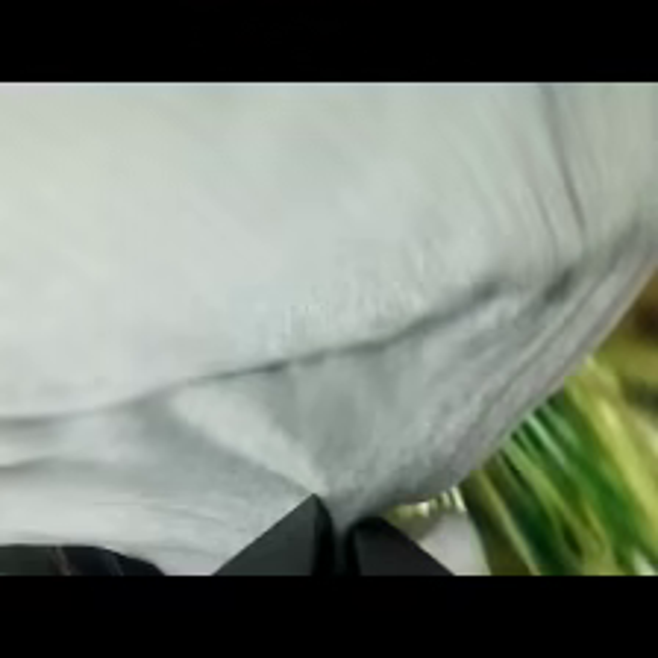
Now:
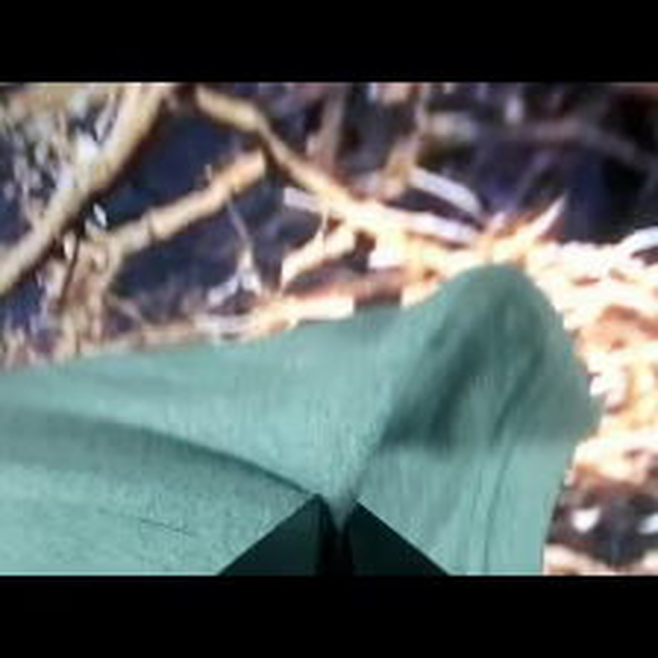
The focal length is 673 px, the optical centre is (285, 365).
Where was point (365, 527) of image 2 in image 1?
on the gripper
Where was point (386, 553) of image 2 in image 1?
on the gripper
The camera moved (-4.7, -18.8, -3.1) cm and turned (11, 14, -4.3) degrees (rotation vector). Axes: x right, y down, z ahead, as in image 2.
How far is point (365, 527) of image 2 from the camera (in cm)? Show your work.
In image 1: it moves with the camera, so can't triangulate
Depth by eye ≈ 13.7 cm
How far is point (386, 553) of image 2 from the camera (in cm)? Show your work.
In image 1: it moves with the camera, so can't triangulate
Depth by eye ≈ 12.2 cm
